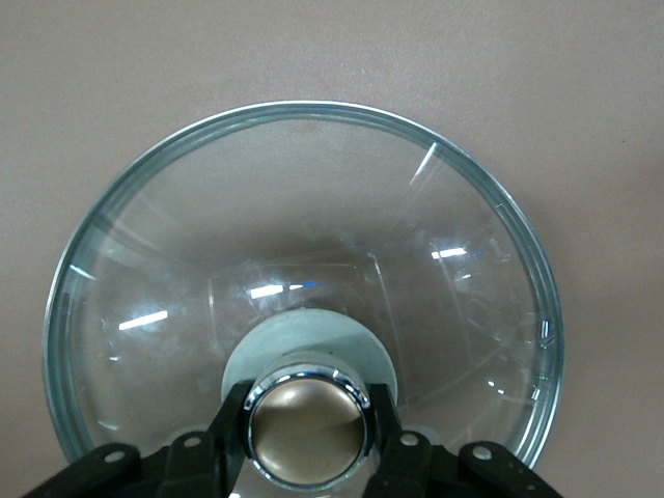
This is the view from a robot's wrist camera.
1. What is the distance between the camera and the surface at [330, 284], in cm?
19.6 centimeters.
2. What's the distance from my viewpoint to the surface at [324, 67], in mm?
181 millimeters.
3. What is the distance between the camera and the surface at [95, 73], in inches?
7.1 inches.
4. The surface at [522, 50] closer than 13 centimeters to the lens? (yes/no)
No.
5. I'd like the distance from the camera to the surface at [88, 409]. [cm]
19.7 centimeters.
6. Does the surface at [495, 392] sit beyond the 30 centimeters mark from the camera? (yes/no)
No.
